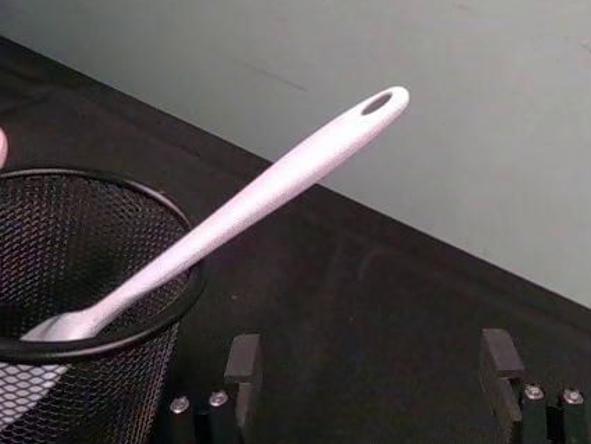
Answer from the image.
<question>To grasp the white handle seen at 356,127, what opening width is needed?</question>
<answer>around 12mm</answer>
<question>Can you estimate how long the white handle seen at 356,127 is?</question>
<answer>around 130mm</answer>
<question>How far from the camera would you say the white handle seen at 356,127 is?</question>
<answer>around 171mm</answer>
